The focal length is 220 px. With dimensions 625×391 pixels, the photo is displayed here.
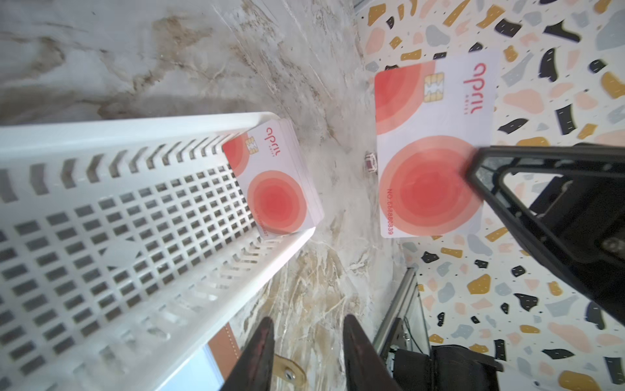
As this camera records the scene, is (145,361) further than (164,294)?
No

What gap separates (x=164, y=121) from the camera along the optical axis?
4.48 inches

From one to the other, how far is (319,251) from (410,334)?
38.6 centimetres

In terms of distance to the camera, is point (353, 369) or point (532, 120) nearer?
point (353, 369)

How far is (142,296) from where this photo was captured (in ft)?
0.415

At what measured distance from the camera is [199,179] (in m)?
0.164

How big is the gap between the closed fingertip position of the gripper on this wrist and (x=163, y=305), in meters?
0.096

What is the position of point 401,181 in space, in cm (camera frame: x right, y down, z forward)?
(5.2, -1.2, 12.3)

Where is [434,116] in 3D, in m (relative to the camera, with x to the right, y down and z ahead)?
(0.063, -0.041, 0.109)

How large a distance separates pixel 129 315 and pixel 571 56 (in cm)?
77.1

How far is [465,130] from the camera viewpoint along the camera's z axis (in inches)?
4.29

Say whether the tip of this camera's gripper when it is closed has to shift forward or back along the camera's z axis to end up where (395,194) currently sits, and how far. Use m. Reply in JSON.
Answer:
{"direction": "forward", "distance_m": 0.032}

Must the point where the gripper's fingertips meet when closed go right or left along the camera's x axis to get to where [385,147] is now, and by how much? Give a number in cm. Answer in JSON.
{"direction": "right", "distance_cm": 4.2}

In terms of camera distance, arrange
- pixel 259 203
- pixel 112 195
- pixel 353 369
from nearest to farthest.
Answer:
pixel 353 369, pixel 112 195, pixel 259 203

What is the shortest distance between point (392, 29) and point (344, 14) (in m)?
0.176

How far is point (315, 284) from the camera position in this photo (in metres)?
0.262

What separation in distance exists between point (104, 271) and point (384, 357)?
1.298ft

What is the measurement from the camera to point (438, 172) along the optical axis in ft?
0.385

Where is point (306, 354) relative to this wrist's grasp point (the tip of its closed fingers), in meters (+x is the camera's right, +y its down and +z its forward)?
(-0.002, 0.097, 0.138)

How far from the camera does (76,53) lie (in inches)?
4.81

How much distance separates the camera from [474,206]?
0.392 feet

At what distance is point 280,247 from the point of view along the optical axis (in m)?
0.179

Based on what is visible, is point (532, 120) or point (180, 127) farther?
point (532, 120)

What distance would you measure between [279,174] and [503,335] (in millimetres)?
740

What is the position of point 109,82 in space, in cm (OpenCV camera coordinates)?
(-12.0, -6.9, 13.2)

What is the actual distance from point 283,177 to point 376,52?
620 mm

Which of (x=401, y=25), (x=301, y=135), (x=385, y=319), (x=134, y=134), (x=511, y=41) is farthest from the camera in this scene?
(x=401, y=25)
